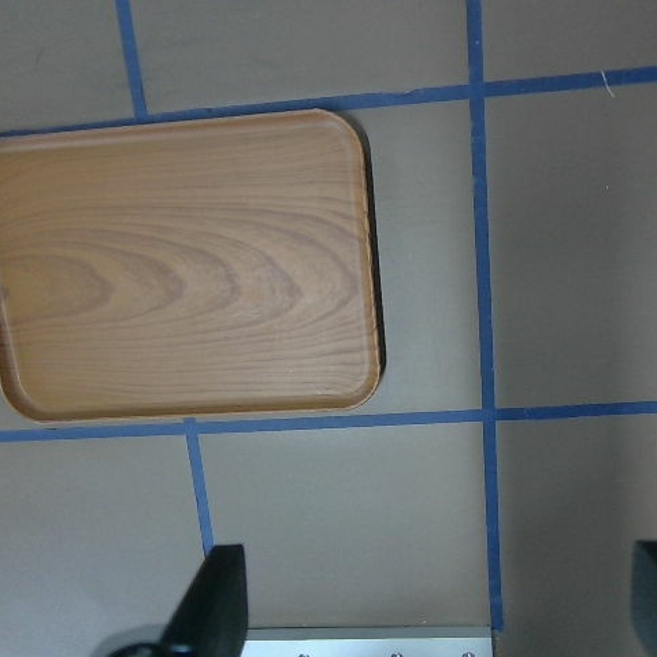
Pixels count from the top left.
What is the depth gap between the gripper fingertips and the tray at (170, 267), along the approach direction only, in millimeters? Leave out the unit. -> 313
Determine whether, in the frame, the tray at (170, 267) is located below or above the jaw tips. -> above
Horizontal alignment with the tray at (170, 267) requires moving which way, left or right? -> left
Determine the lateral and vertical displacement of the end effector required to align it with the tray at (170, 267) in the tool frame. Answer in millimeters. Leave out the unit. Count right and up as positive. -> [-172, 69]
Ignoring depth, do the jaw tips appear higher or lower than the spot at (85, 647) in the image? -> higher
